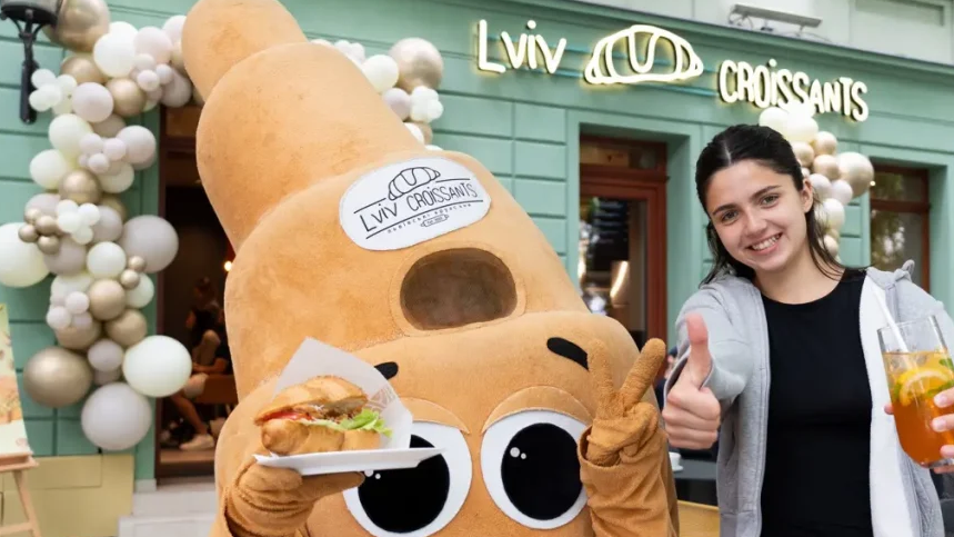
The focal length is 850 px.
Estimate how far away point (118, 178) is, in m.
5.05
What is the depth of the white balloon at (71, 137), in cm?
490.6
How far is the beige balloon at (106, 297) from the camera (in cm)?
490.2
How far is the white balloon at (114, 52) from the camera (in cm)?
500.0
